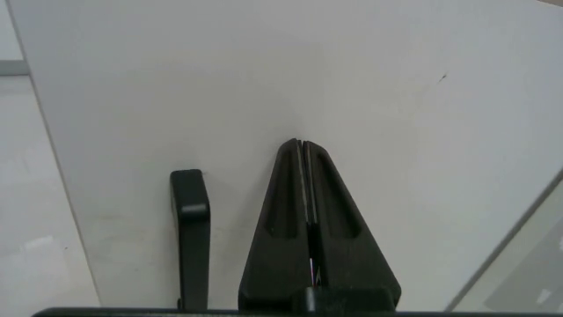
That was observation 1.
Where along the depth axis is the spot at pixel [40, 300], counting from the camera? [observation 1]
approximately 72.8cm

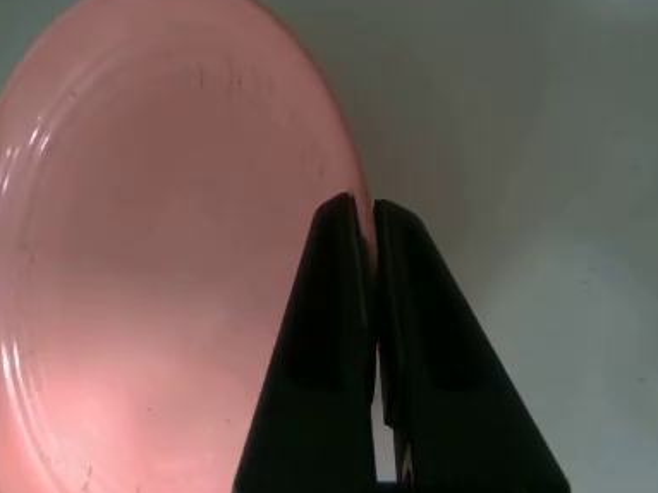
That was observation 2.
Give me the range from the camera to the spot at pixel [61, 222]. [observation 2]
approximately 19.1cm

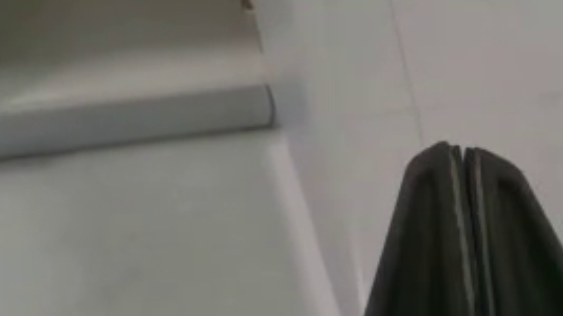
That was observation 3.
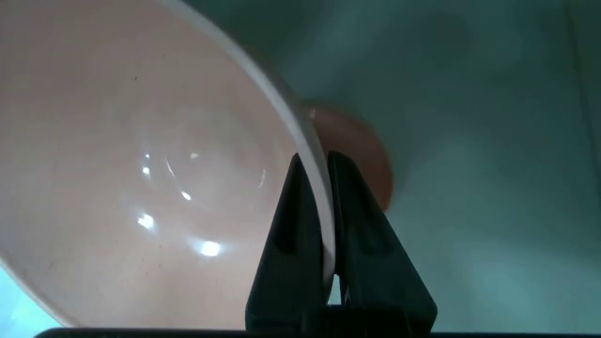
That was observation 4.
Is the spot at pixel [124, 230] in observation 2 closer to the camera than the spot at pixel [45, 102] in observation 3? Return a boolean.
true

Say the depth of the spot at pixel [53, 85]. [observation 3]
approximately 95.0cm

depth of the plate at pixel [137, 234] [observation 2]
approximately 17.9cm

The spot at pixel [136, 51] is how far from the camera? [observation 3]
approximately 97.2cm

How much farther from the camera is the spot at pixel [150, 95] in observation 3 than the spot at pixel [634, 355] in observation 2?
78.9cm

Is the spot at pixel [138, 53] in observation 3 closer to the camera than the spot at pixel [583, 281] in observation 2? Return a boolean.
false

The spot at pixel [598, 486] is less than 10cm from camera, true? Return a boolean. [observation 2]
false

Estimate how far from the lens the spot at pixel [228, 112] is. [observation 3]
approximately 101.3cm

